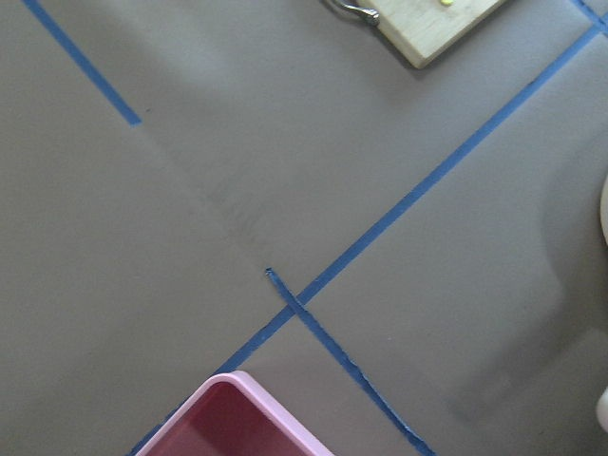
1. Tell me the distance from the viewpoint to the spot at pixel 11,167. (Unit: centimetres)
Approx. 36.3 centimetres.
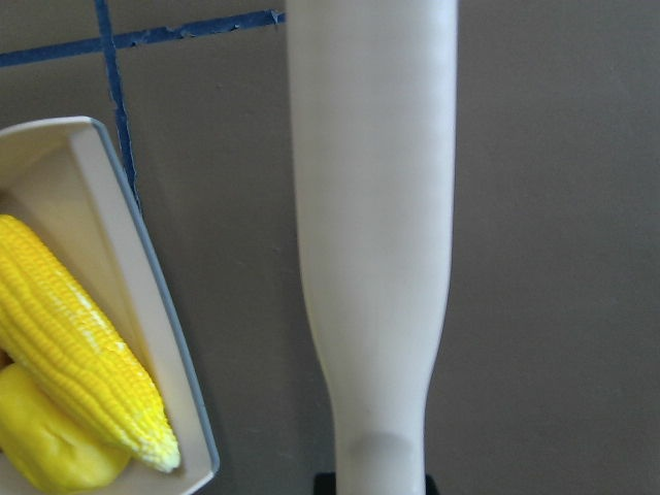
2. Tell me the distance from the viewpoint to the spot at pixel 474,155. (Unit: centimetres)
Approx. 34.0 centimetres.
